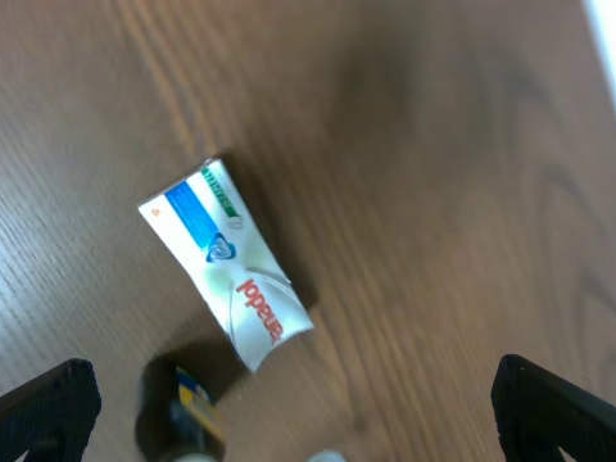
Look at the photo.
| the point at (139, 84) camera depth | 0.236m |
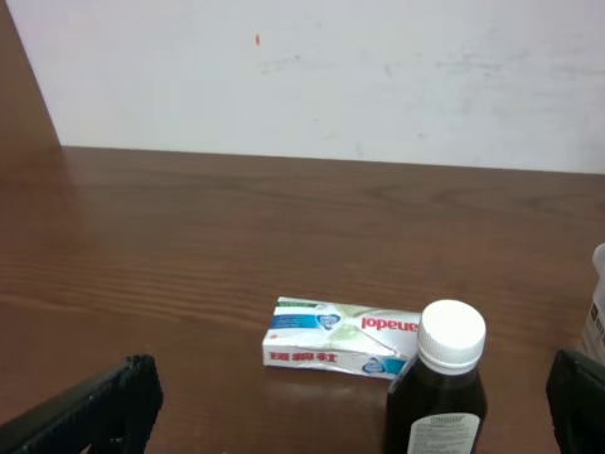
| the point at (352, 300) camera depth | 0.358m |
